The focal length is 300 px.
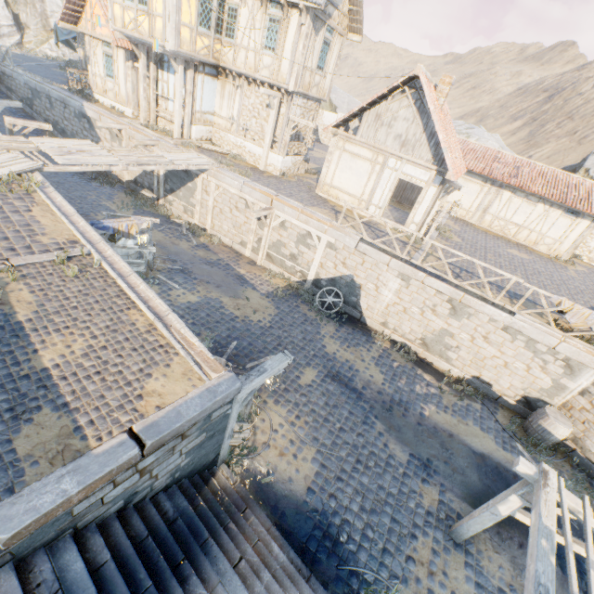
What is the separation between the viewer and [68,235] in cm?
702

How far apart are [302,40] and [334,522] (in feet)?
57.9

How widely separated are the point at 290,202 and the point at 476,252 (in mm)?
9934

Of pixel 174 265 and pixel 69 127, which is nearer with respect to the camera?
pixel 174 265

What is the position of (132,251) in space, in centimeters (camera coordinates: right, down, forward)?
(-597, -163, 1077)

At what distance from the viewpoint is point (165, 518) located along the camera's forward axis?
4.94 metres

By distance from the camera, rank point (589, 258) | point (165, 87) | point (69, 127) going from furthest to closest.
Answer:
point (589, 258) → point (69, 127) → point (165, 87)

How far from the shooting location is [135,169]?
37.5ft

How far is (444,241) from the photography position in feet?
49.9

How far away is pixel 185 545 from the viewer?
4738mm

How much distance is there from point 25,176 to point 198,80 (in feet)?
35.8

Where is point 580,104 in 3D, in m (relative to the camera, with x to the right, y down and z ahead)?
(47.44, -32.22, 49.69)

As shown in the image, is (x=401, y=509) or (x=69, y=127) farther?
(x=69, y=127)

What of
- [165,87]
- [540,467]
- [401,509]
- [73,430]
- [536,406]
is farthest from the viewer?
[165,87]

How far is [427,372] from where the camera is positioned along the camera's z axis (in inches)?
463

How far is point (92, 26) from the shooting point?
16.9 m

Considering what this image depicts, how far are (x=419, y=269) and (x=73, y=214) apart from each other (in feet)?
36.5

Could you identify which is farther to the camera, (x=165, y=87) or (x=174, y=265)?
(x=165, y=87)

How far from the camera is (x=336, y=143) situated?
14.4 m

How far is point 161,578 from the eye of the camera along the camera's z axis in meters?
4.11

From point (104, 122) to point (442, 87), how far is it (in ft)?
53.9

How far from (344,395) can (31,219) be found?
32.0 feet

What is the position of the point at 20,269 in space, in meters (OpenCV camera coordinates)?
(-5.37, -0.53, 5.78)
